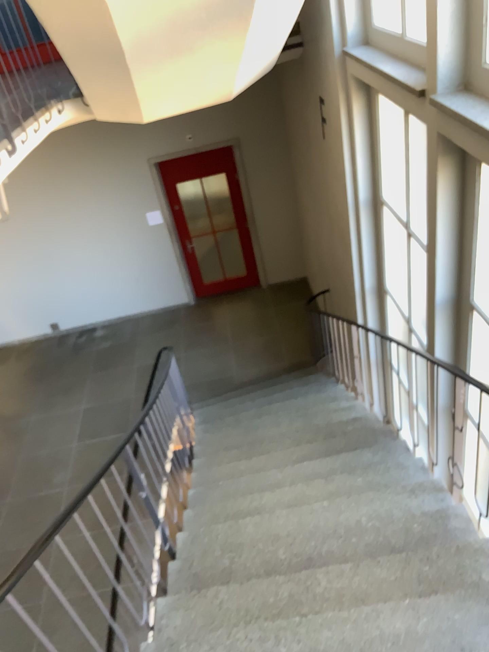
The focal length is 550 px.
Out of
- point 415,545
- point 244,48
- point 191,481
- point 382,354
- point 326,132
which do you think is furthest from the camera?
point 326,132

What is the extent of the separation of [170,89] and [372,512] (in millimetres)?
3181

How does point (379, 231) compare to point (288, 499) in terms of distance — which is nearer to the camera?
point (288, 499)

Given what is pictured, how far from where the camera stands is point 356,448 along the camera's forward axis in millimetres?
4059

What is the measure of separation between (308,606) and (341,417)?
8.24ft

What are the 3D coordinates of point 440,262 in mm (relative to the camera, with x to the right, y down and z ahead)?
(1150, -330, 3219)

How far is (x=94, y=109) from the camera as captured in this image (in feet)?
14.2

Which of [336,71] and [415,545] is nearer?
[415,545]

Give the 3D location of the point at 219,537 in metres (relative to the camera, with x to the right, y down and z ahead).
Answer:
(-0.14, 1.25, 3.17)

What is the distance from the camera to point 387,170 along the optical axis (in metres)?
4.35

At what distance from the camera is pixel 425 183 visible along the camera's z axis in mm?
3090

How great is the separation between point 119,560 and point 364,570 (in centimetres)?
115

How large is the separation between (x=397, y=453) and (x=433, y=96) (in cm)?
232

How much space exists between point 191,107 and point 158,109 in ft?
0.88

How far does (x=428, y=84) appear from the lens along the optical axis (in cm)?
266

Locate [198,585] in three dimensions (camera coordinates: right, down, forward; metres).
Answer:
(-0.22, 1.31, 2.70)

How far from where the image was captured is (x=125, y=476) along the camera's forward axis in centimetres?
264

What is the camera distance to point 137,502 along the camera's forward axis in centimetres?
260

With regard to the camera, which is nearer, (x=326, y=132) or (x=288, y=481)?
(x=288, y=481)

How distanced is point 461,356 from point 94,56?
2.87 meters

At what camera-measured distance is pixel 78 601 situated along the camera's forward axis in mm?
1845

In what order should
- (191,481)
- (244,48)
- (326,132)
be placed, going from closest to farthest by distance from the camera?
(244,48)
(191,481)
(326,132)

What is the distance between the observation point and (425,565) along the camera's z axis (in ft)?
8.30
